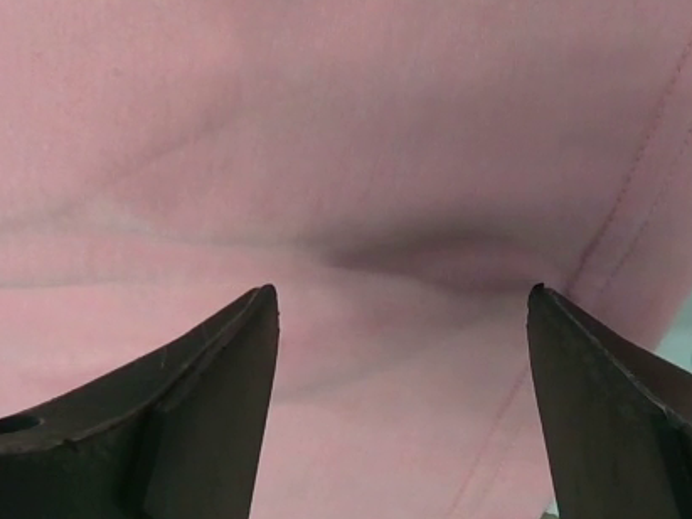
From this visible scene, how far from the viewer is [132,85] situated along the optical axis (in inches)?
6.10

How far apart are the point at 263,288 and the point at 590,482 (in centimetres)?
7.8

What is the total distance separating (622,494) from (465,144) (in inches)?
3.02

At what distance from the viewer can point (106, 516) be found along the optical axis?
7.0 centimetres

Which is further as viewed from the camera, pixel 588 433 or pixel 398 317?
pixel 398 317

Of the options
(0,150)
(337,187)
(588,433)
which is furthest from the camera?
(0,150)

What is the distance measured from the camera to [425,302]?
161 millimetres

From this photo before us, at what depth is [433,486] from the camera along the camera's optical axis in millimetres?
194

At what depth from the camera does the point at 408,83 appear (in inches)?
5.29

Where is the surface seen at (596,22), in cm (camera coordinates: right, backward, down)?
(4.6, -11.7, -4.4)

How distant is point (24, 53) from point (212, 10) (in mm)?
52

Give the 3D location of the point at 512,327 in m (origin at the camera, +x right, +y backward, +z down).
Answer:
(0.040, -0.157, 0.016)

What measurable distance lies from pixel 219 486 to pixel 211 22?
92mm

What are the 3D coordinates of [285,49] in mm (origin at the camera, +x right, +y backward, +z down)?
(-13, -139, -44)

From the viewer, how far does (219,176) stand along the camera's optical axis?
161 mm

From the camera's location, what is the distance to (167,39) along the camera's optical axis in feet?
0.479

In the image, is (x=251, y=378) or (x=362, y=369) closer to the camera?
(x=251, y=378)

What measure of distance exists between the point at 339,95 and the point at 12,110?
0.086 metres

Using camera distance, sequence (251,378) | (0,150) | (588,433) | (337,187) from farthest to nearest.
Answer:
1. (0,150)
2. (337,187)
3. (251,378)
4. (588,433)

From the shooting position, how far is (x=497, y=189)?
0.140m

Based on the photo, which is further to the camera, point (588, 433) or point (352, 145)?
point (352, 145)

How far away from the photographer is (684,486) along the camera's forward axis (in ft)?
0.215

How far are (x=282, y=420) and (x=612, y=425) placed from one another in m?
0.125
